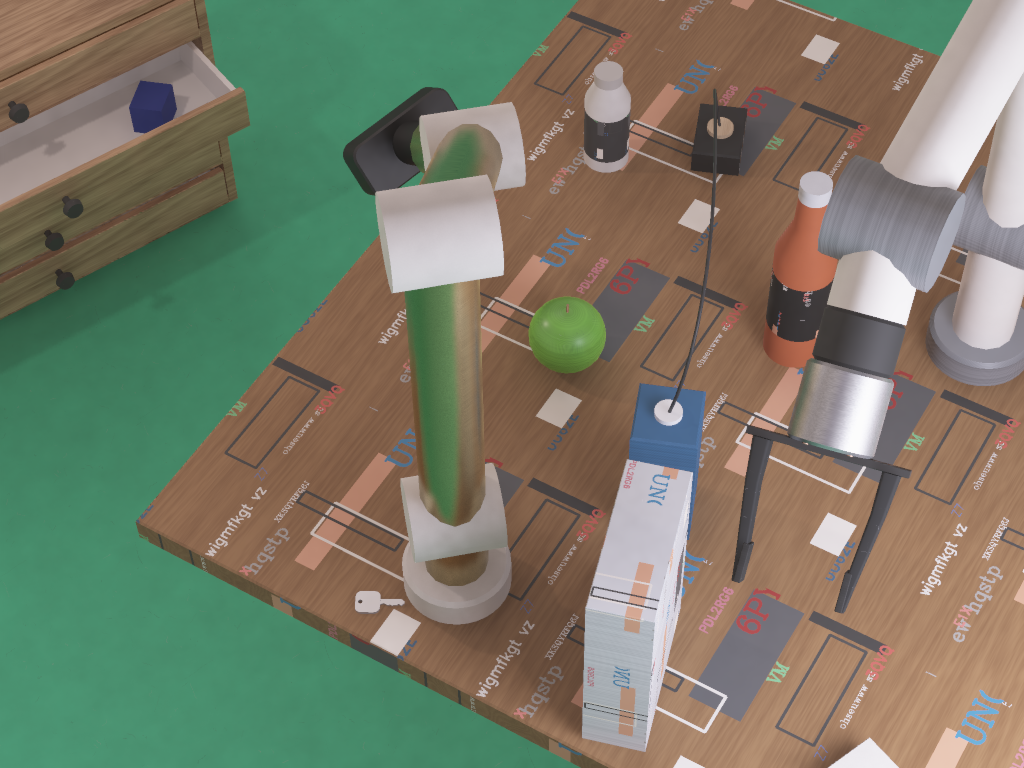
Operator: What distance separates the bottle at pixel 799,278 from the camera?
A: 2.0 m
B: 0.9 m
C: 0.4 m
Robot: A
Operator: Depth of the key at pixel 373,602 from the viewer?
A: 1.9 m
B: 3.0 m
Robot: A
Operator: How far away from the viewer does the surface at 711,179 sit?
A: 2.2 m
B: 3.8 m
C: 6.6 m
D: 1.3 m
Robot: A
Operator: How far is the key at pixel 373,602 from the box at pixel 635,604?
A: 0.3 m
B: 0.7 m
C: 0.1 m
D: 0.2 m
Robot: A
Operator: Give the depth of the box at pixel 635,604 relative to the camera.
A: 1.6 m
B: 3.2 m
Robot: A
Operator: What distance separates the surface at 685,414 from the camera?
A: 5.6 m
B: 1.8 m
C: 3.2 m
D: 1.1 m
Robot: B
